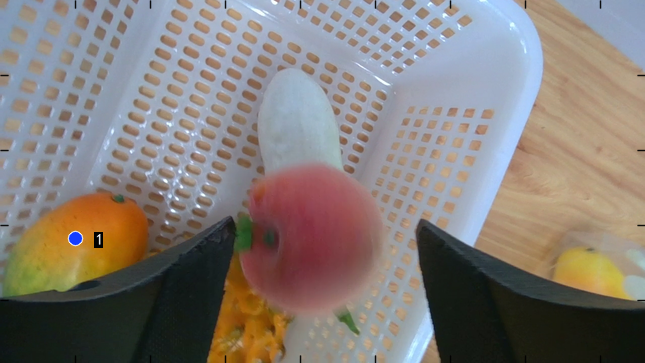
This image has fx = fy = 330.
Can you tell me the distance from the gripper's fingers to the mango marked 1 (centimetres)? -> 14.6 cm.
